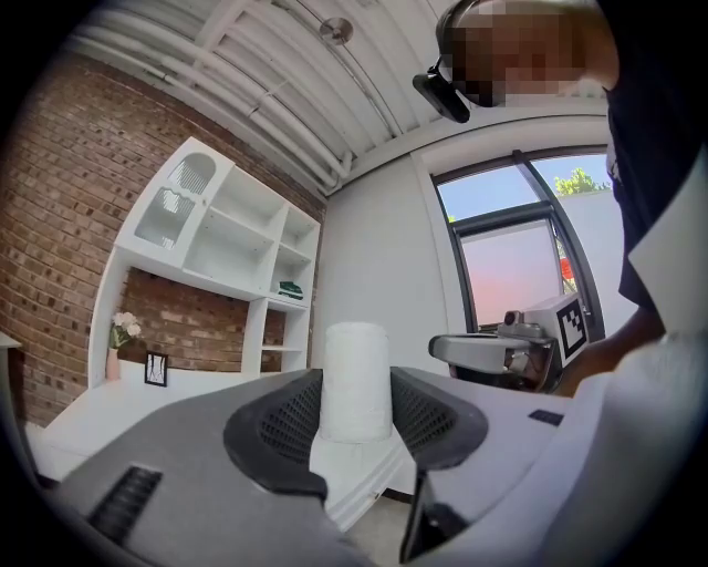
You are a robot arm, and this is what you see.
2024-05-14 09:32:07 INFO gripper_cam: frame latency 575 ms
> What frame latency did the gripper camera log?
575 ms
> Is the distance from the camera to the surface at <381, 390> smaller than the distance from the camera to the surface at <357, 153>?
yes
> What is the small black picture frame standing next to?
A pink vase of flowers
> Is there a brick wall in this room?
Yes, there is.
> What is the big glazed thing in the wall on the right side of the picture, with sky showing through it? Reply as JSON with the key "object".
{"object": "window"}
> I'm trying to figure out if the cylinder at <356, 382> or the surface at <433, 208> is closer to the camera. Which?
the cylinder at <356, 382>
